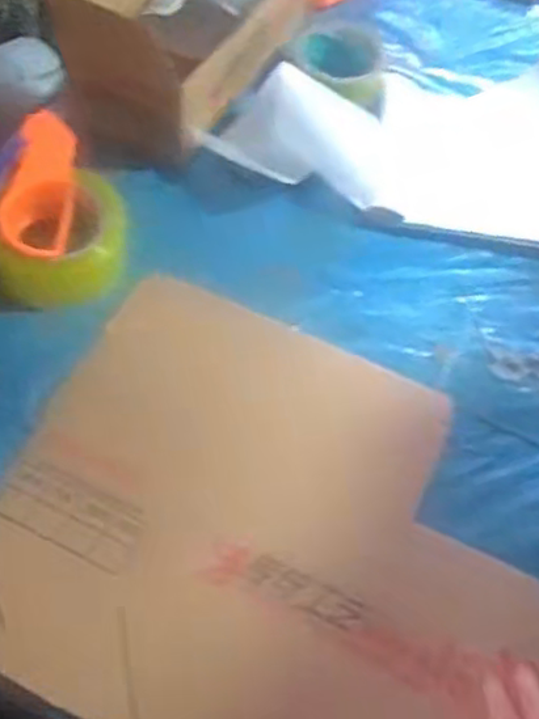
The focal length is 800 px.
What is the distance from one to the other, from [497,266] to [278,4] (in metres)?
0.324

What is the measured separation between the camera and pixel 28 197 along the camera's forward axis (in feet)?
2.068

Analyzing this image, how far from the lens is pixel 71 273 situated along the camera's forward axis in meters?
0.646

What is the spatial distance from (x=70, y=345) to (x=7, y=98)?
2.210ft

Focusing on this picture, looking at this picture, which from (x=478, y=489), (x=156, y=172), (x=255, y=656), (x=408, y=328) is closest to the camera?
(x=255, y=656)

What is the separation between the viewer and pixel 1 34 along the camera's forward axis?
105.1 cm

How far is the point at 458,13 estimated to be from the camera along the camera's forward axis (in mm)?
909

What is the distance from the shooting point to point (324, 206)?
69.7 centimetres

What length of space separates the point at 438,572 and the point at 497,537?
5.2cm

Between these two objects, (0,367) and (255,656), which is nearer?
(255,656)

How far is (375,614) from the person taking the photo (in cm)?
52.1

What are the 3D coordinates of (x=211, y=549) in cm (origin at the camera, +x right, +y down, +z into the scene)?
(-3.9, 12.7, 53.7)

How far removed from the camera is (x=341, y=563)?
21.13 inches

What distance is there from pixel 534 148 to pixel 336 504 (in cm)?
41.6

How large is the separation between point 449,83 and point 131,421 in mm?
497

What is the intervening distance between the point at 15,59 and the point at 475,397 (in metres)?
0.812

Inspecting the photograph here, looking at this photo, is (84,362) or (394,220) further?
(394,220)

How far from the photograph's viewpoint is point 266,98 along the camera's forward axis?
0.726 m

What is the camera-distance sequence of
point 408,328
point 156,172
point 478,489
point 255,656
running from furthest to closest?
point 156,172 → point 408,328 → point 478,489 → point 255,656

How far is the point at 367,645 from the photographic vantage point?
51.0 cm

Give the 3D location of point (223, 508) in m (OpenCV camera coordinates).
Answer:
(-0.031, 0.102, 0.548)

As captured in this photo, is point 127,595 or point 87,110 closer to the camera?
point 127,595

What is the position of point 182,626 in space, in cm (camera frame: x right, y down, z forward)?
(-5.6, 17.3, 51.8)
